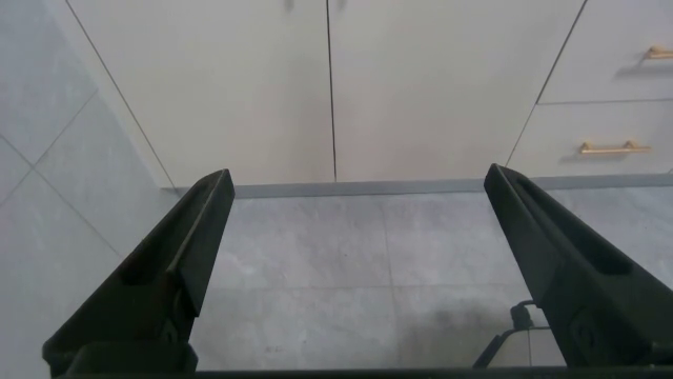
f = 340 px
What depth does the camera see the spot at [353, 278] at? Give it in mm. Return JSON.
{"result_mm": 825}
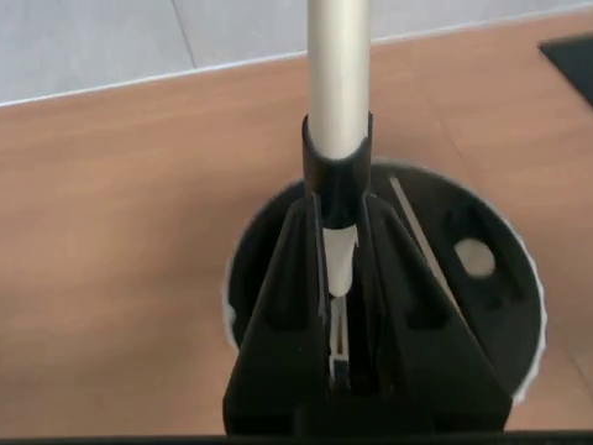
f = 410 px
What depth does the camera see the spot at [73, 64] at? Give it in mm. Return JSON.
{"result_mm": 607}
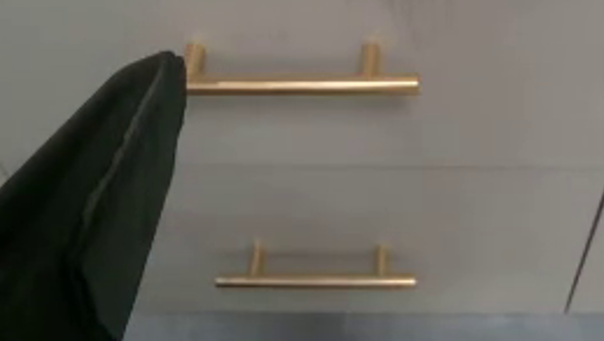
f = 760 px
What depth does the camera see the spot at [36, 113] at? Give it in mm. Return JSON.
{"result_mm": 493}
